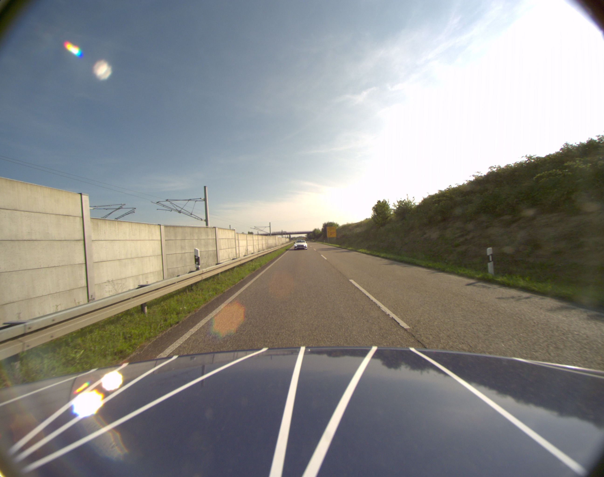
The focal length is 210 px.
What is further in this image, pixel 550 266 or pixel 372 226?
pixel 372 226

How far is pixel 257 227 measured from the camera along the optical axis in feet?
217

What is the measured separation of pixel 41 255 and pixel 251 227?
193 ft

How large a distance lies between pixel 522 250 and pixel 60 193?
762 inches

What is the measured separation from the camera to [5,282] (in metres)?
6.71

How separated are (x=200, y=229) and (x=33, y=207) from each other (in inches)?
391

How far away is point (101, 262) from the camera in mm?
9965

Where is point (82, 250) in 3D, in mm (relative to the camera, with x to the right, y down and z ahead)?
(-9501, 427, 9116)

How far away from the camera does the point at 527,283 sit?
295 inches

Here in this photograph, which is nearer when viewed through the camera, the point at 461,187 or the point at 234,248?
the point at 461,187

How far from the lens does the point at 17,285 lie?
22.9 feet

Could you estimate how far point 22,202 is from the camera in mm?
7218

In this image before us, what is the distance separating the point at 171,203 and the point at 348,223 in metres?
57.5

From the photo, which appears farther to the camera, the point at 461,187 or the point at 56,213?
the point at 461,187

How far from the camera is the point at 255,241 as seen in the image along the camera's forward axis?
42760mm

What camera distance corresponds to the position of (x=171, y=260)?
1490 cm

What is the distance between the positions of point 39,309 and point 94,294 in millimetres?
1951

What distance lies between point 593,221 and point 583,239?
1259 mm

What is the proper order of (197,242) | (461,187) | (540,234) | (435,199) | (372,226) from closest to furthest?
(540,234), (197,242), (461,187), (435,199), (372,226)

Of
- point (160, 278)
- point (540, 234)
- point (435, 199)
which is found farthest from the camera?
point (435, 199)

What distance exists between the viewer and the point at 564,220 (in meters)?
8.92

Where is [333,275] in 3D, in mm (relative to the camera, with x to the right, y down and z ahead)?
(1321, 1543, 9384)

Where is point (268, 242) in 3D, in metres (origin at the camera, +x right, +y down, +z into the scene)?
(-9.78, 0.33, 59.78)
